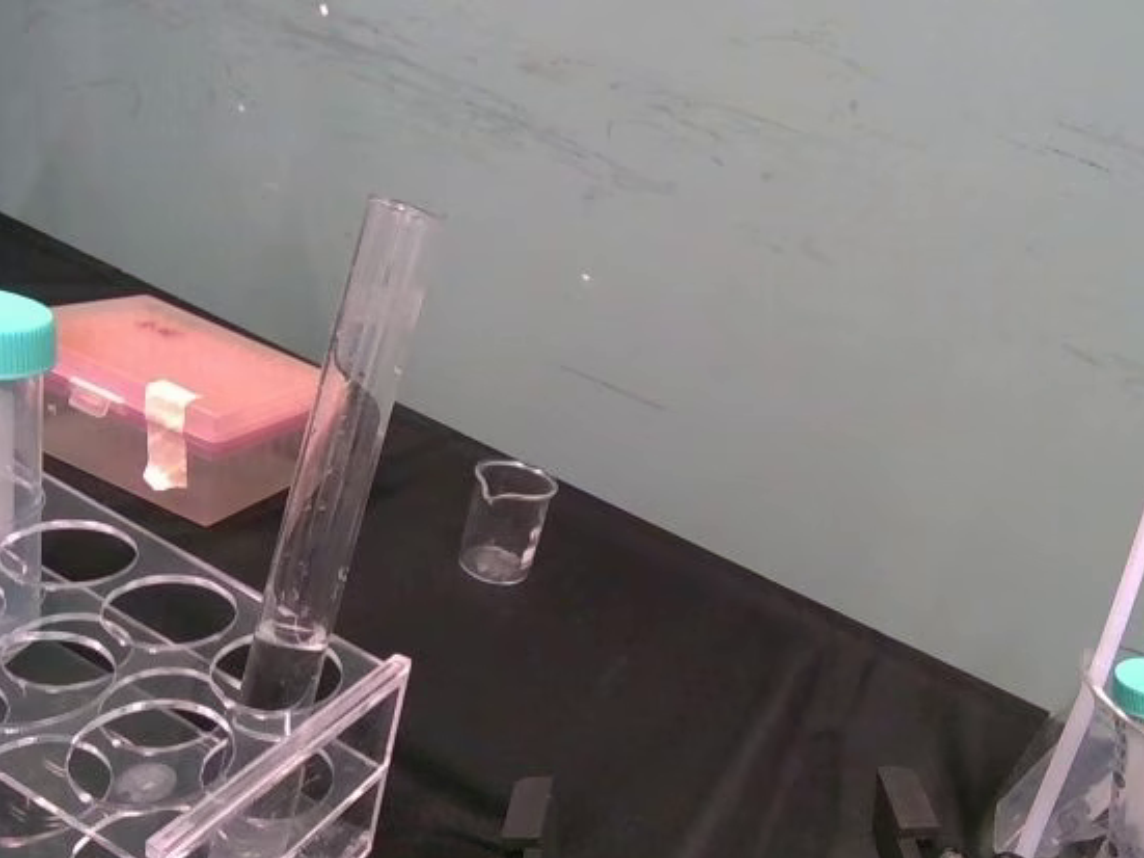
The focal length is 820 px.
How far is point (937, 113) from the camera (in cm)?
62.3
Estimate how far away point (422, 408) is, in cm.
86.8
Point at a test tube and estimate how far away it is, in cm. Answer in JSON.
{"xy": [385, 285], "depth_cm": 19.3}
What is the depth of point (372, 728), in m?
0.23
